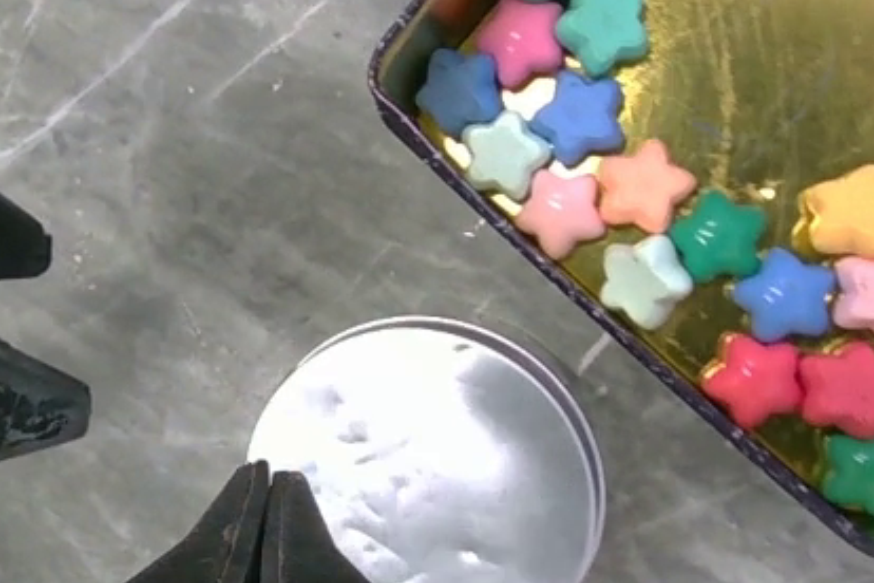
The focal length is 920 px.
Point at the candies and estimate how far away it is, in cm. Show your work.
Location: (786, 290)
Opposite edges: (783, 248), (783, 339)
Size in pixels = 339 - 248 = 91 px
Actual size ~ 2.3 cm
Depth = focal length * actual size / size in pixels = 920 * 2.3 / 91 = 23.3 cm
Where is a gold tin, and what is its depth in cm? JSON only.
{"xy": [799, 49], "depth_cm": 23.2}
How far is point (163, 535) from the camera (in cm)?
31.2
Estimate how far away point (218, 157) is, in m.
0.291
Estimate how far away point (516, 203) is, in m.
0.252
